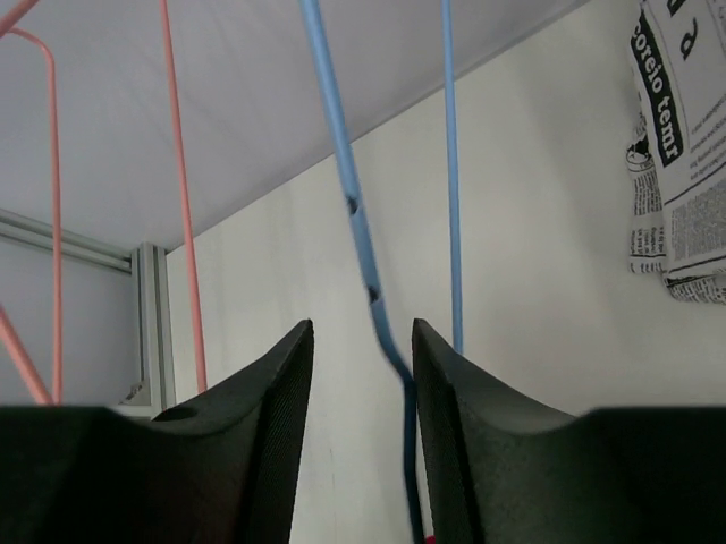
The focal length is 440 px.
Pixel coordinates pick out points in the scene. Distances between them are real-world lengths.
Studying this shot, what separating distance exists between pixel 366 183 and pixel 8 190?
0.464 m

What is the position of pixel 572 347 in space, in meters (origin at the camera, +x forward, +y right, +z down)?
(0.390, 0.182, 0.064)

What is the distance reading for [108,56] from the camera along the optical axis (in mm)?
435

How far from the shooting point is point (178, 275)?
0.717m

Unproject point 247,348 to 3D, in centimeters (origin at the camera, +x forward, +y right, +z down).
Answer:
(59.3, -16.0, 9.8)

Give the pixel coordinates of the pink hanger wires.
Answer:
(187, 228)

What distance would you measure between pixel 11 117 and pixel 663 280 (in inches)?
26.04

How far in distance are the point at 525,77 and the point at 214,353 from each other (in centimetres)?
52.9

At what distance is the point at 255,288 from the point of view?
617 mm

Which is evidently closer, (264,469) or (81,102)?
(264,469)

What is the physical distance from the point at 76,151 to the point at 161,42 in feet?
0.639

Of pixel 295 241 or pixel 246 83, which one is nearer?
pixel 246 83

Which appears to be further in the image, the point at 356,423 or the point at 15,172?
the point at 15,172

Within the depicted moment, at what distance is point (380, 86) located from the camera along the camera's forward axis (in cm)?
54.3

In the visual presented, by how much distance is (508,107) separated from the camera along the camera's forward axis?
48.9cm

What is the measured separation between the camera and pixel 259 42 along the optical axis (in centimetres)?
45.8

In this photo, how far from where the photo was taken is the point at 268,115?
54.4 cm

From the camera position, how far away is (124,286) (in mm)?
733
